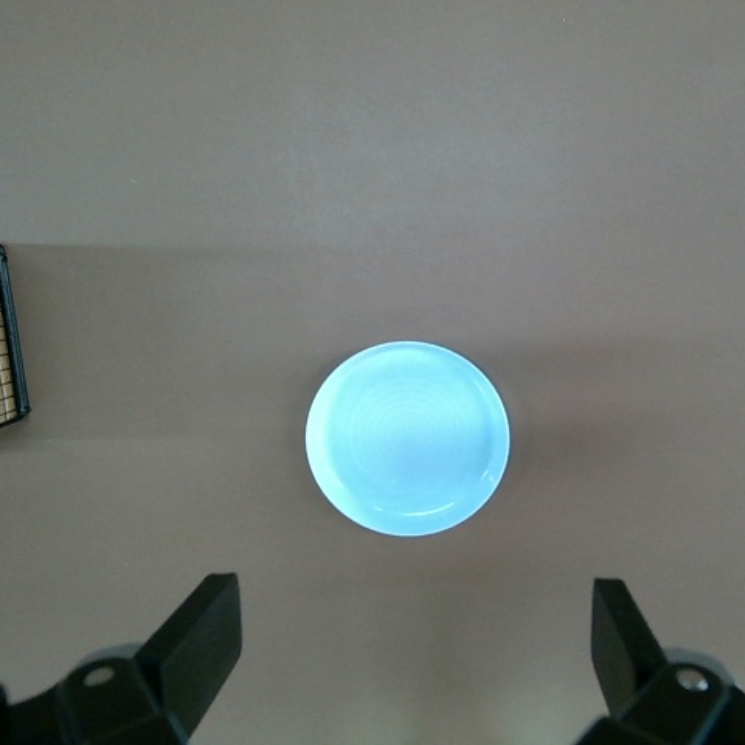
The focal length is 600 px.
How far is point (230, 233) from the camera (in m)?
0.522
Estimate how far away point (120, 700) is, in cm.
10.0
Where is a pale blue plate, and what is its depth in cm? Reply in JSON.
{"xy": [407, 427], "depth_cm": 55.5}
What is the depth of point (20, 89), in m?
0.496
